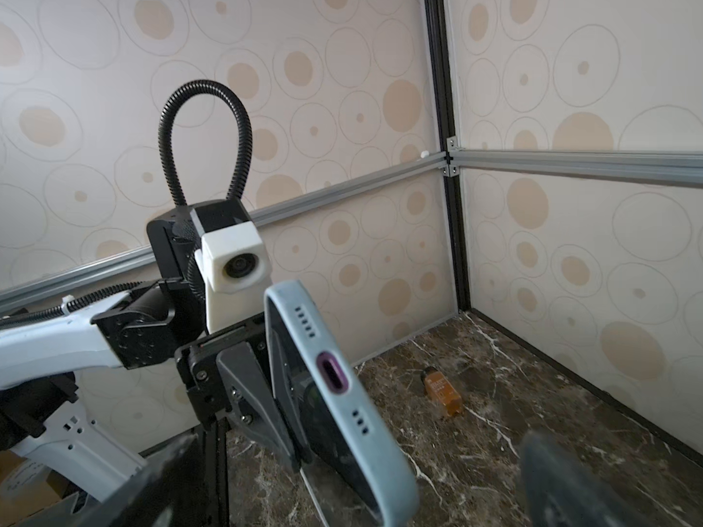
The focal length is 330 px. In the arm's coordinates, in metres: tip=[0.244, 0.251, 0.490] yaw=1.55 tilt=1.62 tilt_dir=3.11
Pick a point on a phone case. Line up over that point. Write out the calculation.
Phone case: pixel (395, 492)
Where the gripper would land: (357, 451)
Offset right in the picture ~ 0.009 m
Offset up in the picture ~ -0.017 m
Picture right, in the arm's axes = (cos(yaw), sin(yaw)) = (cos(1.55), sin(1.55)) = (0.021, 1.000)
Picture up, in the arm's axes = (-sin(yaw), cos(yaw)) = (-1.000, 0.021)
Move = offset right * picture right + offset up * picture up = 0.009 * (0.021, 1.000) + (-0.017) * (-1.000, 0.021) = (0.017, 0.009) m
Target = tip + move = (0.244, 0.251) + (0.017, 0.009) = (0.261, 0.260) m
Distance to move = sqrt(0.017**2 + 0.009**2) = 0.019 m
Lined up before moving (within 0.02 m)? 0.019 < 0.02, so yes
